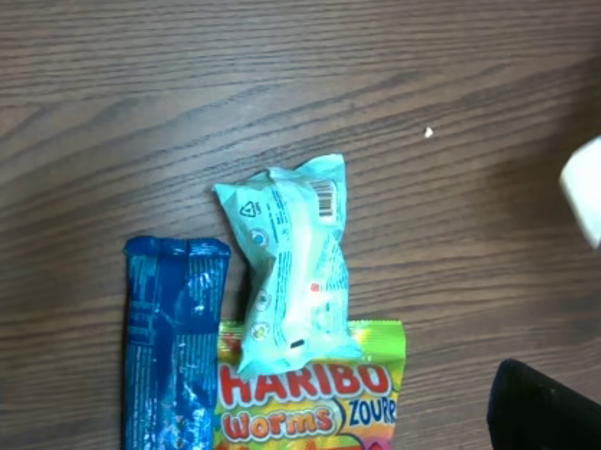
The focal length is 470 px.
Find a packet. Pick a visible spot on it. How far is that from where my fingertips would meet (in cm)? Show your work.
Where the fingertips would meet: at (231, 386), depth ≈ 9.5 cm
Packet: at (283, 206), depth ≈ 26.4 cm
Forward = object depth − fingertip depth = 26.4 − 9.5 = 16.9 cm
Right of the fingertips ≈ 2.8 cm
Down from the fingertips ≈ -4.2 cm
Straight-line distance = √(forward² + right² + down²) = √(16.9² + 2.8² + (-4.2)²) = 17.6 cm
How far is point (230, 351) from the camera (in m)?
0.292
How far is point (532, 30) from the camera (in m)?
0.329
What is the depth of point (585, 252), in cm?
34.6
